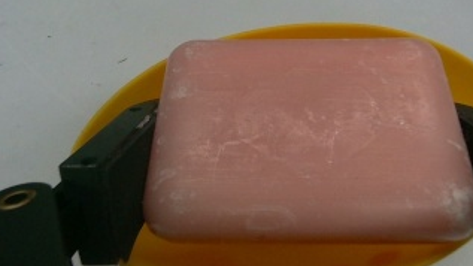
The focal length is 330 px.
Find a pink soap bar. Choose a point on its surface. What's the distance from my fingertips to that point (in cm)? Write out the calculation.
Where the fingertips would meet: pixel (296, 120), depth ≈ 11.4 cm
Pink soap bar: pixel (309, 148), depth ≈ 7.2 cm
Forward = object depth − fingertip depth = 7.2 − 11.4 = -4.2 cm
Right of the fingertips ≈ 0.0 cm
Down from the fingertips ≈ 0.4 cm
Total distance = √(forward² + right² + down²) = √((-4.2)² + 0.0² + 0.4²) = 4.2 cm
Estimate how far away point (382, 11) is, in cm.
18.1
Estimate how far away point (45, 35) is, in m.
0.170
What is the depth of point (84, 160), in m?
0.064
